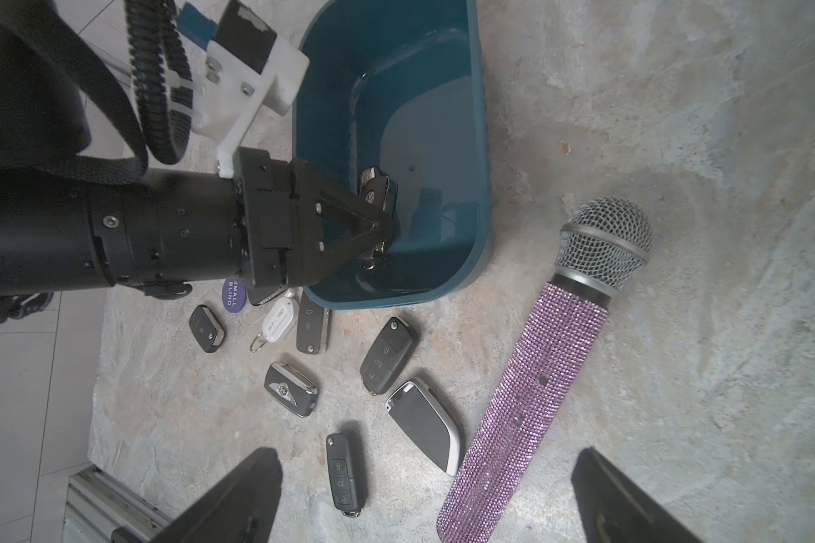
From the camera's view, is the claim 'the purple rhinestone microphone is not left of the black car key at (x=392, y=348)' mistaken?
no
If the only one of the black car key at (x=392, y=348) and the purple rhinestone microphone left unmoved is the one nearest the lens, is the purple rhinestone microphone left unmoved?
yes
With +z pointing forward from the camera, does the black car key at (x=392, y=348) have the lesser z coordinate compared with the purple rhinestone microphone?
no
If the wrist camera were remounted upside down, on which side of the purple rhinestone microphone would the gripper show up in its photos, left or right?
right
